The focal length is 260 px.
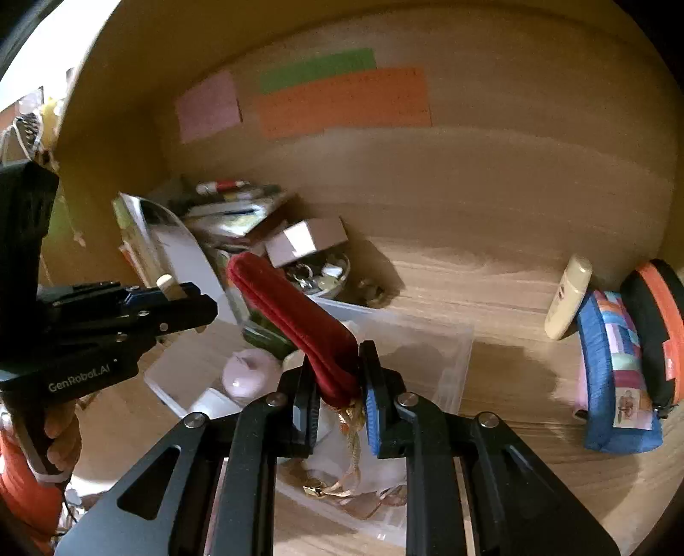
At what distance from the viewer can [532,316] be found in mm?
264

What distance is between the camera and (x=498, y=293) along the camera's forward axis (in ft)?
0.932

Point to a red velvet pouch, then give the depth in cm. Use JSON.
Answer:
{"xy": [295, 321], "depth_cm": 8.5}

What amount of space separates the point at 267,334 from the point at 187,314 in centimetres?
13.6

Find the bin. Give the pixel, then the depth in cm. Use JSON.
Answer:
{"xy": [449, 342], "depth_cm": 20.3}

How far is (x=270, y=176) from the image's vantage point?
326mm

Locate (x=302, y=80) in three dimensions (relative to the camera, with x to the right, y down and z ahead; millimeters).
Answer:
(-39, -227, 227)

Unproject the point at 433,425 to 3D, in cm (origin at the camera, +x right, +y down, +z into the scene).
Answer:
(2.7, 3.9, 6.3)

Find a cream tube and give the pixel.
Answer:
(569, 300)

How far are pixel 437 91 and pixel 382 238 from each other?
0.604ft

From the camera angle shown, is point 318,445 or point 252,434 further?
point 318,445

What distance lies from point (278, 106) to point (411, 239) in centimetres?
22.8

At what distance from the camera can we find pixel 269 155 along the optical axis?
0.307m

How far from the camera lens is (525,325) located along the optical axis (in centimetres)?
25.8

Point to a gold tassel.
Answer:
(353,445)

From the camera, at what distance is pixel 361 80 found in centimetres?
20.7

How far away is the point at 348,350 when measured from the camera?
4.01 inches

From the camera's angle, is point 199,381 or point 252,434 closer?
point 252,434

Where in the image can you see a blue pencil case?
(611, 368)

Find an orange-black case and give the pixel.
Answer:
(658,325)

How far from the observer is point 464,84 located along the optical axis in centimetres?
16.9

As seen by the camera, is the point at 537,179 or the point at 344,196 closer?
the point at 537,179

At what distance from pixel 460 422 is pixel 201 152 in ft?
1.500
